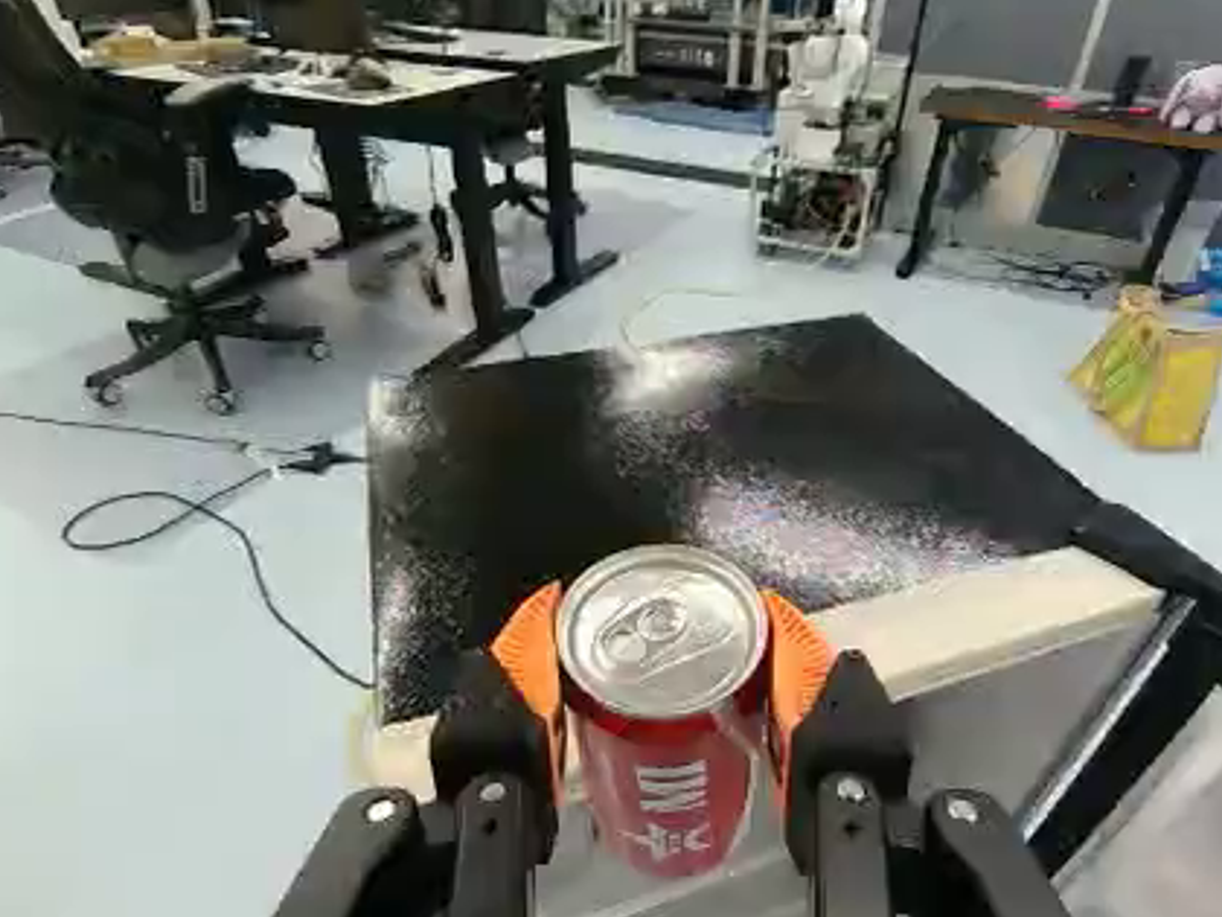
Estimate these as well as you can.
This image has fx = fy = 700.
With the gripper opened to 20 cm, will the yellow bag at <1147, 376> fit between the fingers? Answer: no
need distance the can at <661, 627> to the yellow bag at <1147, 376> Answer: 225.2 cm
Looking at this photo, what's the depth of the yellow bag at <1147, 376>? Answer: 194.4 cm
